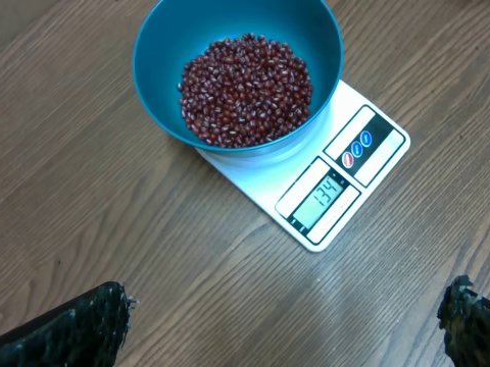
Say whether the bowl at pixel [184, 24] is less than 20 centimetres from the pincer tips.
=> no
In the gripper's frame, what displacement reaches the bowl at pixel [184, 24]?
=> left 9.5 centimetres, then up 7.1 centimetres, then forward 26.1 centimetres
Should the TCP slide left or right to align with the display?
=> right
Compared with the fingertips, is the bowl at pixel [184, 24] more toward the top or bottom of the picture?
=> top
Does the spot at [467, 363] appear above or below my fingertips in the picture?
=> below
